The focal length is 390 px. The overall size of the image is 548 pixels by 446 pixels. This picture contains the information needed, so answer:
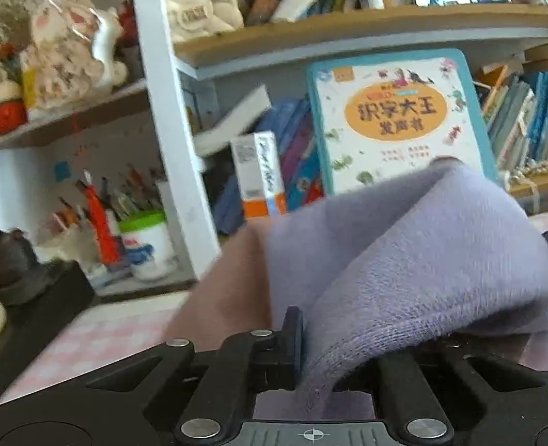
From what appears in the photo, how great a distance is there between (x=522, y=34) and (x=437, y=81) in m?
0.262

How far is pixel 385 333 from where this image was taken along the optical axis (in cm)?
8.9

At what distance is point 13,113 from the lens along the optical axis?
538 millimetres

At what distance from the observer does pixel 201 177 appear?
1.842ft

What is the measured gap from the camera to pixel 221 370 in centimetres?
8.2

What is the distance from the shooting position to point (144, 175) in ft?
2.419

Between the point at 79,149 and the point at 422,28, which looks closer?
the point at 422,28

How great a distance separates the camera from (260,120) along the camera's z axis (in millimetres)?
572

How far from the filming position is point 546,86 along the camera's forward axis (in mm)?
534

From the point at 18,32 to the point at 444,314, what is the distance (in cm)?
85.7

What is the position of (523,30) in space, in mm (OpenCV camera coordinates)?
(446, -357, 533)

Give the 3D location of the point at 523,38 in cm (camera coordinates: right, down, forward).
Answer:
(45.2, -34.6, 54.3)

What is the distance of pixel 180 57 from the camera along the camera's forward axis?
49.8 cm

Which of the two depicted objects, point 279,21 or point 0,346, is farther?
point 279,21

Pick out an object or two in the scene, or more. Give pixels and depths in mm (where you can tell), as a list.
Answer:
- picture book (397, 118): 501 mm
- pen cup (144, 242): 579 mm
- lavender garment (418, 258)
- white post (165, 82): 468 mm

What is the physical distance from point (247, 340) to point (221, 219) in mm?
493

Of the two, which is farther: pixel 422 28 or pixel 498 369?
pixel 422 28

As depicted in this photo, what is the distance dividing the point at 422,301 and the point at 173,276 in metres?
0.542
